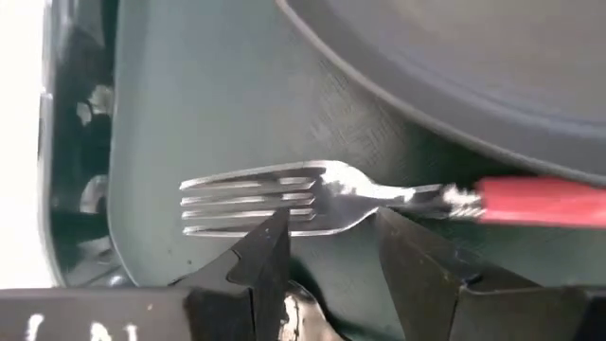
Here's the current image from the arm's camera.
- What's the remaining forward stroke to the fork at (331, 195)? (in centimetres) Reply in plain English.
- For the fingertips to be even with the fork at (331, 195), the arm must advance 1.0cm.
